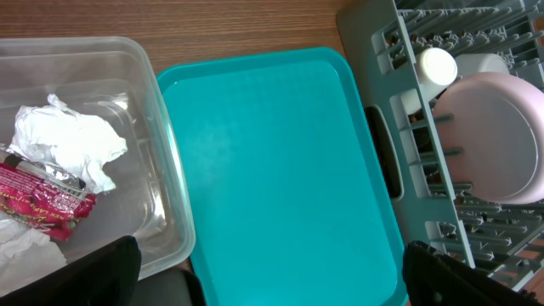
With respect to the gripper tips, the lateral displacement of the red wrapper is one hundred ninety millimetres to the left.
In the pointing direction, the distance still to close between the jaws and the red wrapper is one hundred seventeen millimetres.
